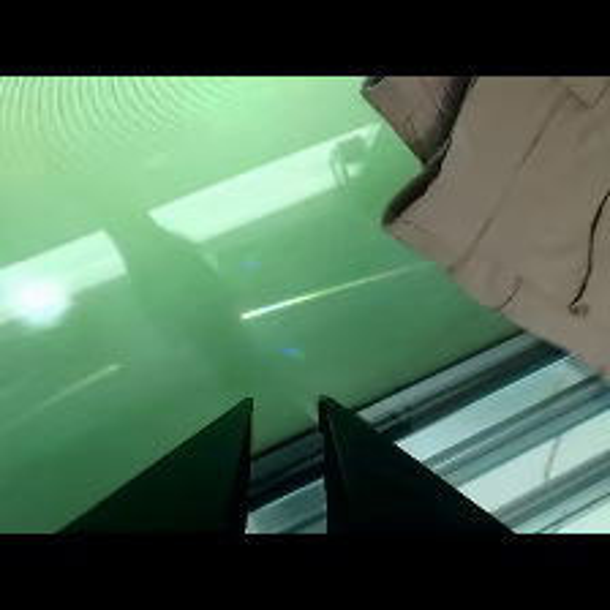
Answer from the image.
### I need the depth offset of the point at (505, 224) relative to the point at (134, 153), please. [millimeters] Use a full sentence.
The depth of the point at (505, 224) minus the depth of the point at (134, 153) comes out to 65 millimetres.

### does the camera sit more than 100 millimetres from the point at (99, 437)
True or false?
true

### I need to know which of the point at (477, 238) and the point at (55, 123) is farther from the camera. Use a full sentence.
Between the point at (477, 238) and the point at (55, 123), the object deeper in the scene is the point at (477, 238).

### Find the depth of the point at (393, 393). [millimeters] Use a full sentence.
In this image, the depth of the point at (393, 393) is roughly 344 millimetres.

### Is the separation between the point at (592, 205) and the camera under 630 millimetres? True or false?
true

